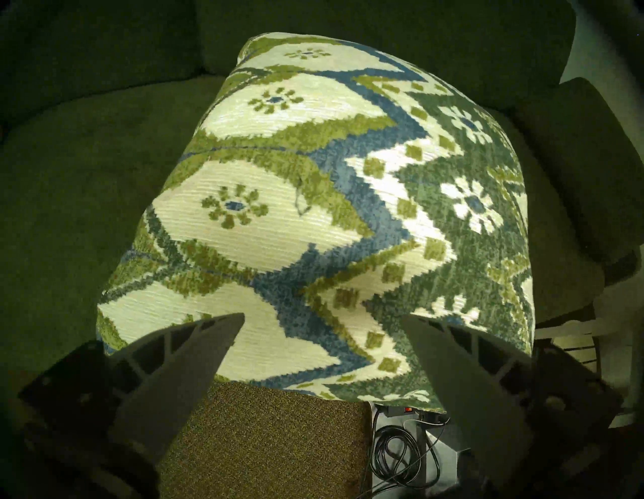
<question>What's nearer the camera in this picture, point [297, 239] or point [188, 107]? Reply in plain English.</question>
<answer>Pretty sure it's point [297, 239].</answer>
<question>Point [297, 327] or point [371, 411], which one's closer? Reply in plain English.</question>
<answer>The closer one is point [297, 327].</answer>
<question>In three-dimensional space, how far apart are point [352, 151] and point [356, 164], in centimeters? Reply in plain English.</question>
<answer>About 1.0 centimeters apart.</answer>
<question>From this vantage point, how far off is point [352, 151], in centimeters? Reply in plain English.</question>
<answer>15.3 centimeters, roughly.</answer>
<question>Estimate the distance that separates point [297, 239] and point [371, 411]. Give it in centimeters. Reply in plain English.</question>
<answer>Somewhere around 75.0 centimeters.</answer>
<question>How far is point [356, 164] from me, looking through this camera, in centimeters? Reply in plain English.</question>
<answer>It's about 15.1 centimeters away.</answer>
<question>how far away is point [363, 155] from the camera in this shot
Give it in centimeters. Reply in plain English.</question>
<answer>It's about 15.3 centimeters away.</answer>
